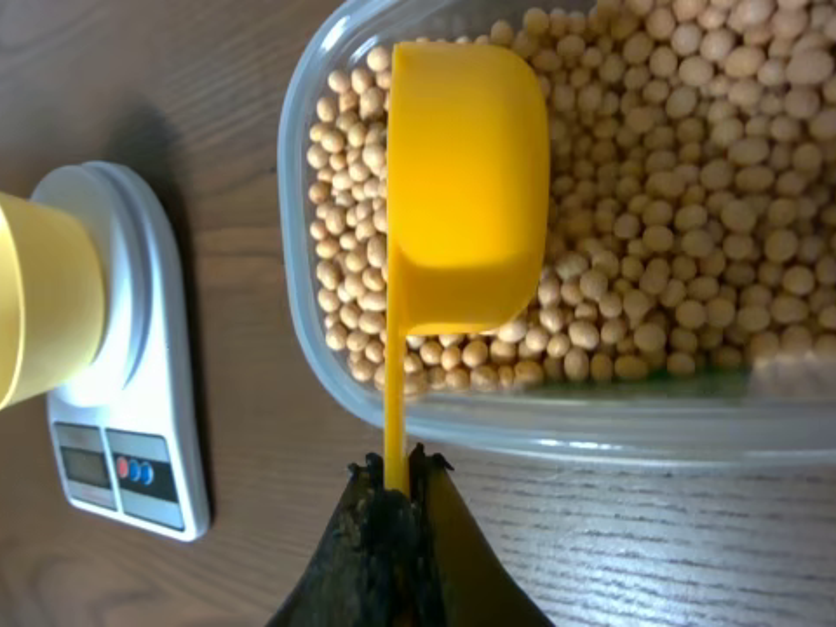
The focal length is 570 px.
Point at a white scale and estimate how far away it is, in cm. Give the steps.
Position in the image: (122, 406)
Edges: (93, 162), (136, 527)
Span in pixels = sqrt((136 - 93)**2 + (527 - 162)**2) = 368 px
True span ~ 21.6 cm
Depth = focal length * true span / span in pixels = 570 * 21.6 / 368 = 33.5 cm
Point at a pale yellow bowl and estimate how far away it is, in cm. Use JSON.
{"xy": [18, 272], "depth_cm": 25.5}
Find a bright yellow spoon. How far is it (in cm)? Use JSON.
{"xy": [467, 112], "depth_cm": 10.8}
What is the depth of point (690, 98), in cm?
12.9
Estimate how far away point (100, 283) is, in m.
0.296
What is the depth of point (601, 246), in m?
0.135
